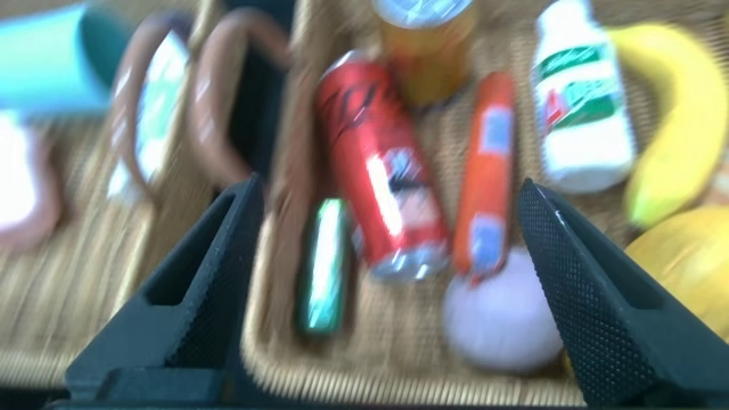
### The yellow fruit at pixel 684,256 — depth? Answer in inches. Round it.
7 in.

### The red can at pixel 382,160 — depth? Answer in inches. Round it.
9 in.

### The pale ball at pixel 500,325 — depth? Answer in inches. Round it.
7 in.

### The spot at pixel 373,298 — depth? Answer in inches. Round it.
10 in.

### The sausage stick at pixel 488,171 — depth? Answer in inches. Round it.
9 in.

